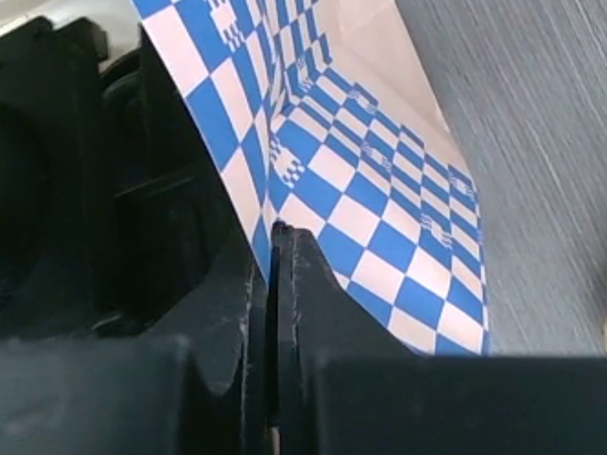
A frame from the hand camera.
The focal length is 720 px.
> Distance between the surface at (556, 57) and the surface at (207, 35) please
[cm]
Between the surface at (556, 57) and the surface at (207, 35), the distance is 30.9cm.
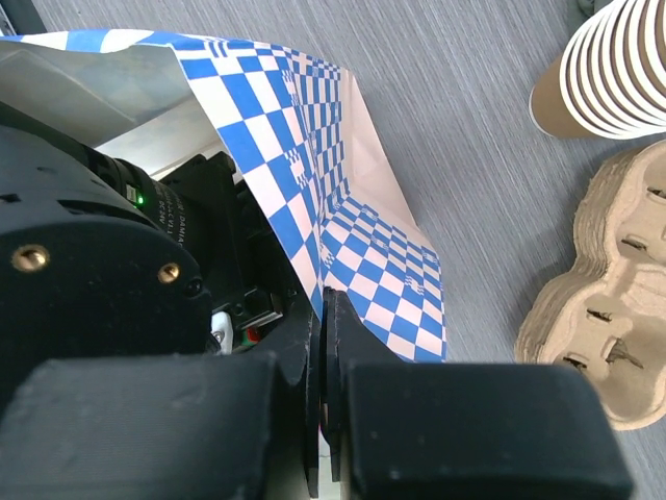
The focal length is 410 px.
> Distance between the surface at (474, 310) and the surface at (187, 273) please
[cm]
Between the surface at (474, 310) and the surface at (187, 273), the distance is 34.7cm.
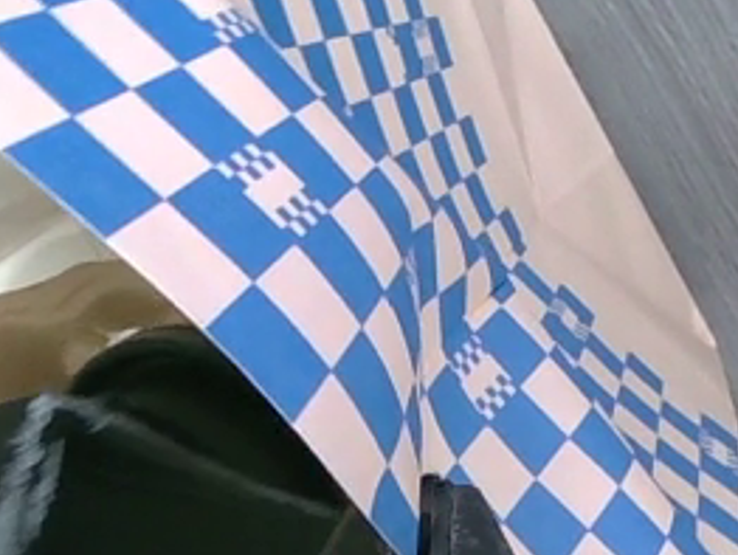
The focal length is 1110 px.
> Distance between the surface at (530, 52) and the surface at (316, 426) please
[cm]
Between the surface at (530, 52) and the surface at (316, 426), the distance is 30.7cm.
